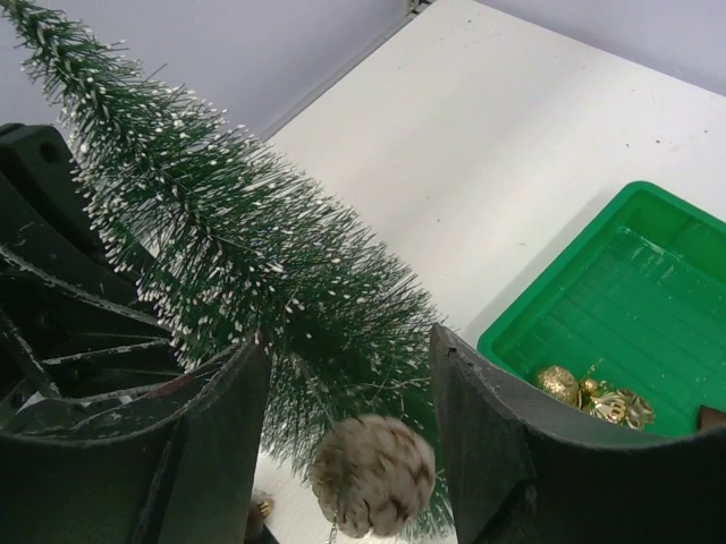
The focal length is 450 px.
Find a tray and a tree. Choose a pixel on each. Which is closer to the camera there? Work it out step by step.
Tray: pixel (626, 311), depth ≈ 43.7 cm
Tree: pixel (266, 261), depth ≈ 14.1 cm
Comparison: 14.1 < 43.7
Answer: tree
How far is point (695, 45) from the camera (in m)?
0.530
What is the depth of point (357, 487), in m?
0.138
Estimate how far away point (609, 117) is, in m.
0.551
